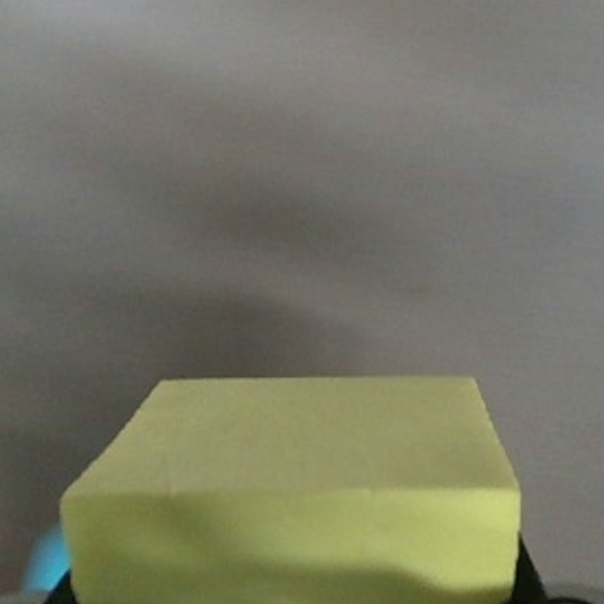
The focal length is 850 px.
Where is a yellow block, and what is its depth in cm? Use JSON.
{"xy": [297, 547], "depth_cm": 11.7}
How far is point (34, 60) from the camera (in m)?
0.288
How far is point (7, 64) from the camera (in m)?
0.290
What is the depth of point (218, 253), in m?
0.281
